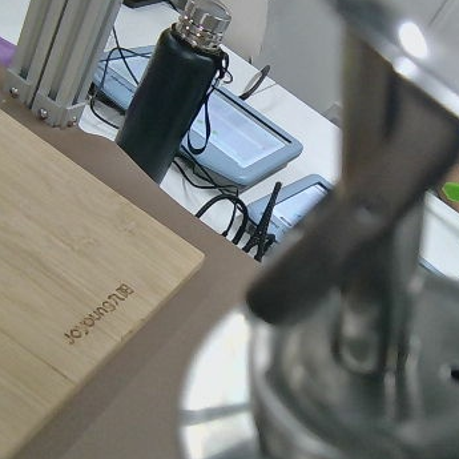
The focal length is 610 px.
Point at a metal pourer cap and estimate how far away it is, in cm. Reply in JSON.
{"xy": [204, 20], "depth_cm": 63.6}
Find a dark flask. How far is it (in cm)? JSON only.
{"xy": [188, 57], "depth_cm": 64.1}
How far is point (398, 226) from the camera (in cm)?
13.0
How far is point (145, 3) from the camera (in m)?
1.20
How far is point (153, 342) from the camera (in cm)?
43.4
